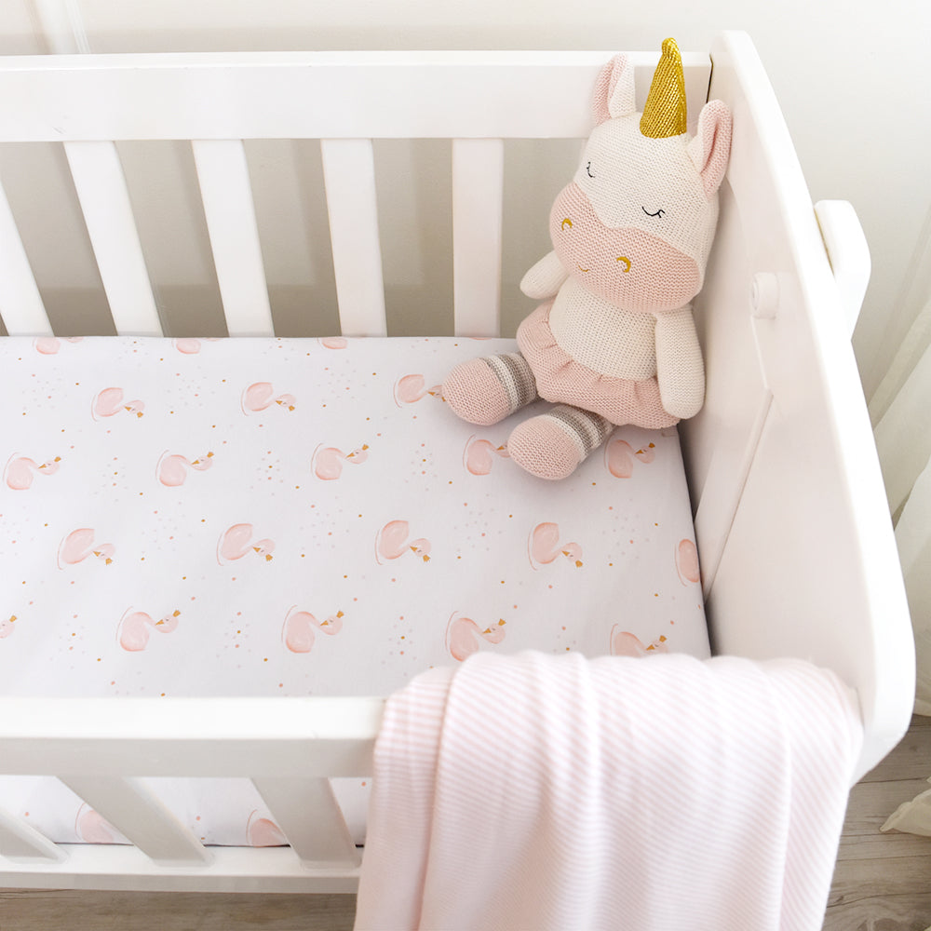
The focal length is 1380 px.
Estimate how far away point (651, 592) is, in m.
1.001
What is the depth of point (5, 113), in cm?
106.5
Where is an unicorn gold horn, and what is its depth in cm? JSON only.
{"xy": [666, 97], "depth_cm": 95.0}
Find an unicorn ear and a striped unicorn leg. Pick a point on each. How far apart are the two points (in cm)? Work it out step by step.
Unicorn ear: pixel (711, 144), depth ≈ 94.9 cm
Striped unicorn leg: pixel (557, 440), depth ≈ 105.6 cm
Difference across the image ≈ 22.5 cm
Depth difference = 105.6 - 94.9 = 10.7 cm
Distance = sqrt(difference across the image^2 + depth difference^2) = sqrt(22.5^2 + 10.7^2) = 24.9 cm
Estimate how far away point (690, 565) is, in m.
1.015
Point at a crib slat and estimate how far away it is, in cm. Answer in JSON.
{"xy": [354, 234], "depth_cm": 112.9}
